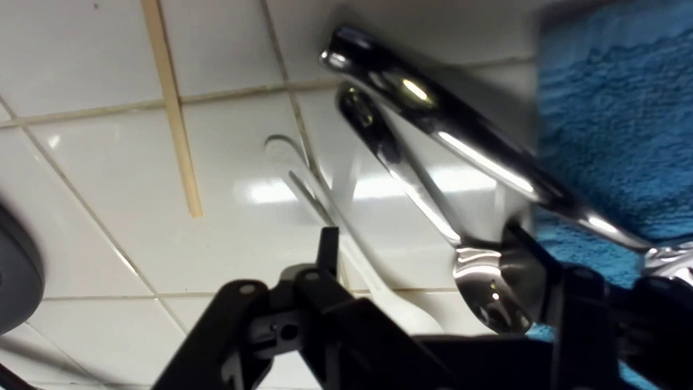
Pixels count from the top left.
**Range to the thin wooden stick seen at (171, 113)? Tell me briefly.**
Approximately 143 millimeters.

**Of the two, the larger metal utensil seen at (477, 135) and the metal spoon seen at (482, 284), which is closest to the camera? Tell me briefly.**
Should be the larger metal utensil.

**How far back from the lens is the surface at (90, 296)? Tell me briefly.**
I'd say 232 millimeters.

